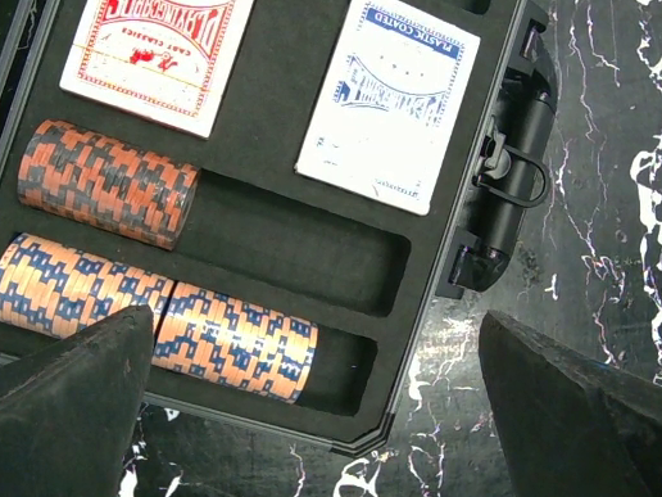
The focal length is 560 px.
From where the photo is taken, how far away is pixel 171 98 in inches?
9.42

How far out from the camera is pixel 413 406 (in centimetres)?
33.0

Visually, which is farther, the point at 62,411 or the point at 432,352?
the point at 432,352

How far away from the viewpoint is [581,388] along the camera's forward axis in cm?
9.0

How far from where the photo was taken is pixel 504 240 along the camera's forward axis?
313 mm

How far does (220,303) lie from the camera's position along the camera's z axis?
24.6cm

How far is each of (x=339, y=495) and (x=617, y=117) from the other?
0.288 m

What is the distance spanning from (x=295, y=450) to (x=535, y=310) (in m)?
0.168

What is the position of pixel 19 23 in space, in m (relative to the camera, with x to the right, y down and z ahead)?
(-0.130, -0.093, 0.227)

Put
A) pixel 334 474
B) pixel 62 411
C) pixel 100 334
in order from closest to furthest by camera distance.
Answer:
pixel 62 411, pixel 100 334, pixel 334 474

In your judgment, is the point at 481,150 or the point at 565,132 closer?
the point at 481,150

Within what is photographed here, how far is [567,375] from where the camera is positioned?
3.76 inches

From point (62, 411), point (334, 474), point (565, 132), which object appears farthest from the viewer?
point (565, 132)

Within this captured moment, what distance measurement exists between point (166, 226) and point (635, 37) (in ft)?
1.027

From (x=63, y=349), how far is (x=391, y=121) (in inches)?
7.46

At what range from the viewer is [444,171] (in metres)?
0.271

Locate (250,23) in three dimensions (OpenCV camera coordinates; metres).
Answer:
(-0.036, -0.101, 0.250)

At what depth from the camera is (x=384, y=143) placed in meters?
0.258

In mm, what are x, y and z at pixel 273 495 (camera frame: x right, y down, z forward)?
(-33, 141, 315)

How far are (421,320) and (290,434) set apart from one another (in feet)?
0.273

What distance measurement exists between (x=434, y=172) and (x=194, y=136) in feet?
0.367

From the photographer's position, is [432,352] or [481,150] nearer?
[481,150]

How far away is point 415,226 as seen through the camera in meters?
0.269
